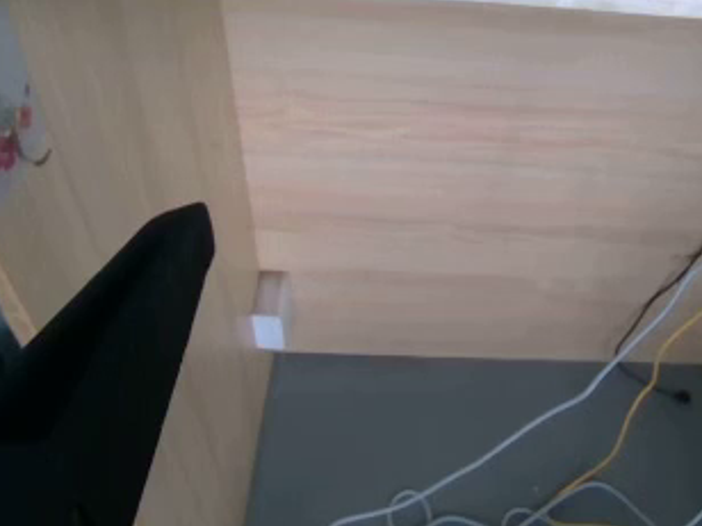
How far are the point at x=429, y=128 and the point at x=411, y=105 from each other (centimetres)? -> 4.3 cm
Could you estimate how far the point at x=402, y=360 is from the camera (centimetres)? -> 132.3 cm
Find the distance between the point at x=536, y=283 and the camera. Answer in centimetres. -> 116.5 cm
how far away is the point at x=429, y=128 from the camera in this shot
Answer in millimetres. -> 955 mm
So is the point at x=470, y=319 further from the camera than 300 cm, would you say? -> no
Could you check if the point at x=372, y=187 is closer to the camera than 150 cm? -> yes
